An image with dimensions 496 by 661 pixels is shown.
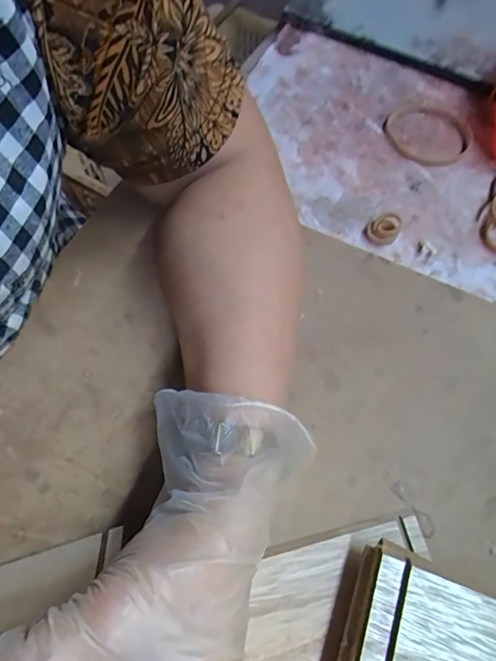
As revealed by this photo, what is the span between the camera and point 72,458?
0.24 meters

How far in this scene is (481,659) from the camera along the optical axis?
7.30 inches

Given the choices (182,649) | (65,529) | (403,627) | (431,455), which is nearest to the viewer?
(182,649)

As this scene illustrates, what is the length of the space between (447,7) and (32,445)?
18.89 inches

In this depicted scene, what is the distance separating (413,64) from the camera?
0.38 metres

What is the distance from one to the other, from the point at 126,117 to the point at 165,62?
3.0cm

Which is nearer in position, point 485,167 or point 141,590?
point 141,590

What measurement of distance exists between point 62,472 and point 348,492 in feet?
0.52

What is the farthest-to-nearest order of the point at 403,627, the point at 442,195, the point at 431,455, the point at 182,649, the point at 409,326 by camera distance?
the point at 442,195
the point at 409,326
the point at 431,455
the point at 403,627
the point at 182,649

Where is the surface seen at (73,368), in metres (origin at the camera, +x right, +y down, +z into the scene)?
(-0.107, 0.023, 0.264)

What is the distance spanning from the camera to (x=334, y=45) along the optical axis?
0.38 meters

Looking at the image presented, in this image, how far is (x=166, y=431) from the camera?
0.713 ft

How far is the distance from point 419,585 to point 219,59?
0.883ft

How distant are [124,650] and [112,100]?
223 millimetres

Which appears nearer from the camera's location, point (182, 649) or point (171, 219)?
point (182, 649)

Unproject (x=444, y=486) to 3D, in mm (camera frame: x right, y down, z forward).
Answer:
(112, 89, 246)

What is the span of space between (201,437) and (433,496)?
0.14 metres

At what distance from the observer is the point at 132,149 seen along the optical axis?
0.729 ft

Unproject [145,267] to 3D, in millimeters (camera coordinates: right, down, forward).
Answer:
(-69, -42, 292)

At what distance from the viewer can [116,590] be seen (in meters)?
0.15

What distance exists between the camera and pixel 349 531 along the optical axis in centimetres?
23.1

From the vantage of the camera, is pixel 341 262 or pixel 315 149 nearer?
pixel 341 262

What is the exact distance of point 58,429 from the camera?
24.9cm
